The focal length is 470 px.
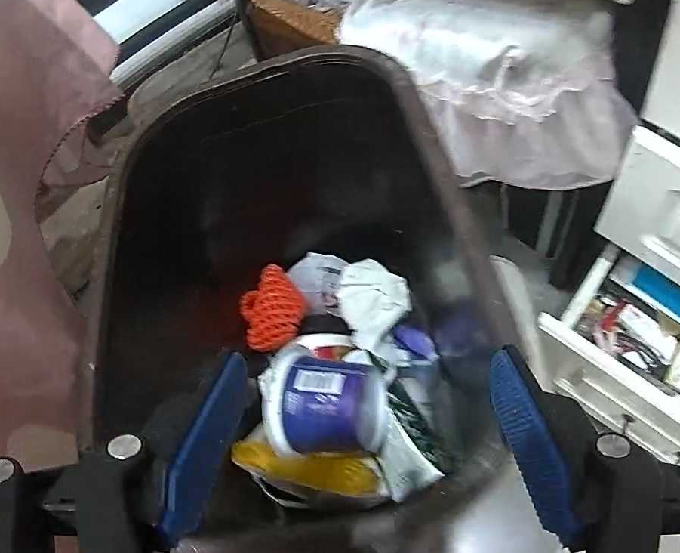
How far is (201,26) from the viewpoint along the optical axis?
125.3 centimetres

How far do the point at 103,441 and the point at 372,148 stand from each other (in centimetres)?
26.7

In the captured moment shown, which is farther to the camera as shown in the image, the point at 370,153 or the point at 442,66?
the point at 442,66

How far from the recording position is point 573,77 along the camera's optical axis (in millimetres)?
354

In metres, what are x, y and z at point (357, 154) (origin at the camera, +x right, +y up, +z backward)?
(0.013, 0.094, -0.352)

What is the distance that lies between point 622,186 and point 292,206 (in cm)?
33.7

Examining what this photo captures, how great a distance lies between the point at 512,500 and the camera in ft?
1.922

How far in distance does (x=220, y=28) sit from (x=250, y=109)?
1.205 m

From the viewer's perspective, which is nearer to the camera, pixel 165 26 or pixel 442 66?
pixel 442 66

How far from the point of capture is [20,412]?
178 mm

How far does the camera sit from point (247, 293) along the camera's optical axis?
1.477ft

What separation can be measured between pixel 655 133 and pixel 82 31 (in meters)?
0.524

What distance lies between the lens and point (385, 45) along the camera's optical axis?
19.01 inches

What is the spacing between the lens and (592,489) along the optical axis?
6.6cm

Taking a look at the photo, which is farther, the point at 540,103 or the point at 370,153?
the point at 540,103

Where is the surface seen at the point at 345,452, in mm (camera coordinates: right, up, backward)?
(2, -127, -319)

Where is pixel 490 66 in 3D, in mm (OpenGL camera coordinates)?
(144, 201, -398)

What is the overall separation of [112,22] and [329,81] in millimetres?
1341

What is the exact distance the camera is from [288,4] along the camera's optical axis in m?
0.677

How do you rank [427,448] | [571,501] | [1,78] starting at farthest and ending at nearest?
[427,448], [1,78], [571,501]

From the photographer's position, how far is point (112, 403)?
0.219 m

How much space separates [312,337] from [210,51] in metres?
1.164

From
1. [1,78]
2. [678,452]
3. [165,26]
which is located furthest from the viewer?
[165,26]
